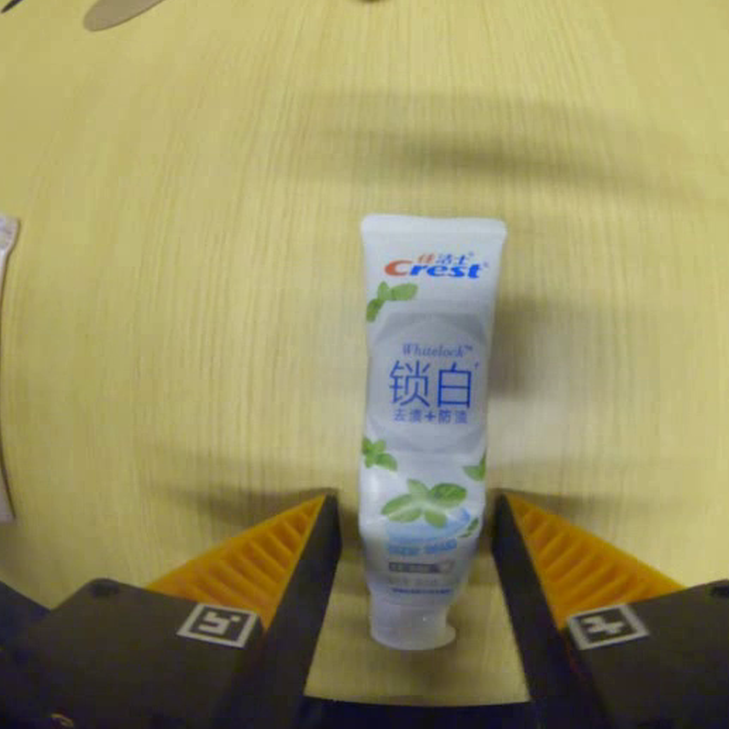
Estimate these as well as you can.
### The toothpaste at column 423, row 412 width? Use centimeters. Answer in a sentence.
Side to side, the width of the toothpaste at column 423, row 412 is about 2.9cm.

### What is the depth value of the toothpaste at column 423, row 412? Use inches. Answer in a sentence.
The toothpaste at column 423, row 412 appears at a camera distance of 4.2in.

